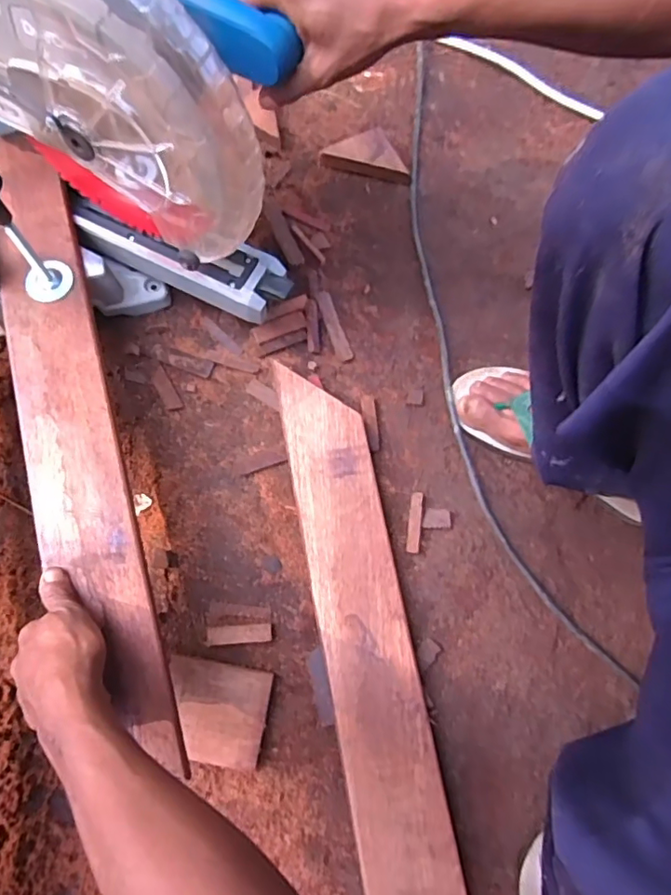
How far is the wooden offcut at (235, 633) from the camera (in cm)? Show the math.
Edge pixels: (206, 636), (272, 632)
True span ≈ 7.0 cm
Span in pixels = √((272 - 206)² + (636 - 632)²) = 66 px
Focal length ≈ 550 px
Distance = focal length × true span / span in pixels = 550 × 7.0 / 66 = 58.3 cm
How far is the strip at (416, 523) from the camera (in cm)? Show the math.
Edge pixels: (418, 491), (411, 554)
True span ≈ 6.8 cm
Span in pixels = √((418 - 411)² + (554 - 491)²) = 63 px
Distance = focal length × true span / span in pixels = 550 × 6.8 / 63 = 59.4 cm
